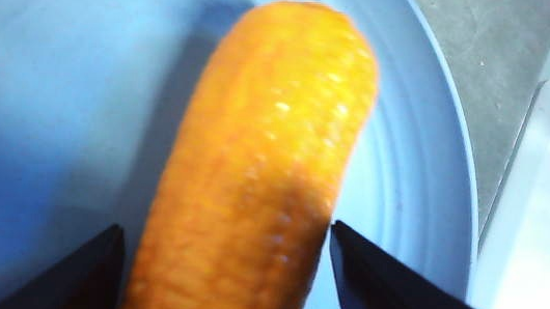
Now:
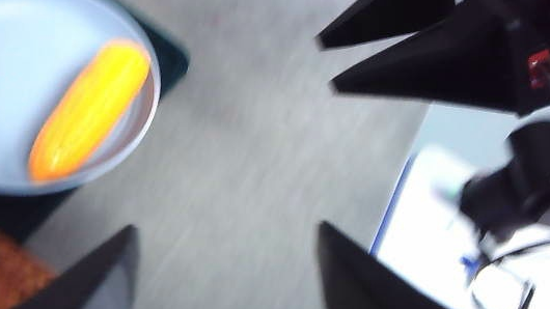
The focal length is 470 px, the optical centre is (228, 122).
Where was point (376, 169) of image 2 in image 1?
[494, 110]
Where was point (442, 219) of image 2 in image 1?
out of view
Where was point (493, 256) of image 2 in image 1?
out of view
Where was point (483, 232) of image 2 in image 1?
out of view
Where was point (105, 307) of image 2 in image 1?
on the gripper
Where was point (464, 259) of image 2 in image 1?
out of view
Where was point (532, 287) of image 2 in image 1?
out of view
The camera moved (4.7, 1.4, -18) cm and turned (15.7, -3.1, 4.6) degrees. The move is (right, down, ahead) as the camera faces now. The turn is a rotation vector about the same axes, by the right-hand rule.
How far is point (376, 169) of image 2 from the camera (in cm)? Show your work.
Match in image 1: (494, 110)
Lens distortion: small
Corrected for the turn = (494, 110) rotated by (-15.7, 3.1, -4.6) degrees = (539, 219)
Disparity in x = 539 - 376 = 163 px
Pixels from centre = 539 - 228 = 311 px
Depth = (focal length * move right - pixels from centre * move ahead) / disparity = (470 * 4.7 - 311 * (-18)) / 163 = (2209 - (-5598)) / 163 = 7807 / 163 = 47.9 cm
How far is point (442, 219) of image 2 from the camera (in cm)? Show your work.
Match in image 1: out of view, so can't triangulate
Depth by eye ~ 47.1 cm
